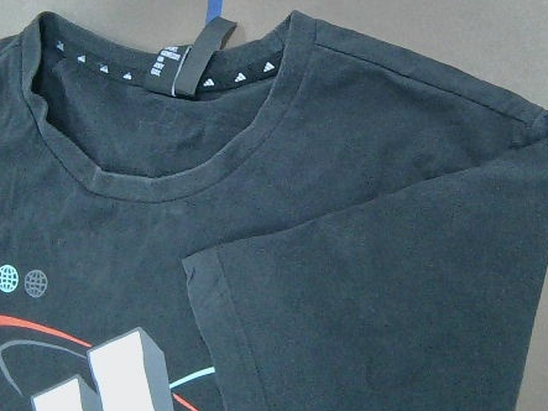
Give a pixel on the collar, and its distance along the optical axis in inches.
(155, 121), 14.2in

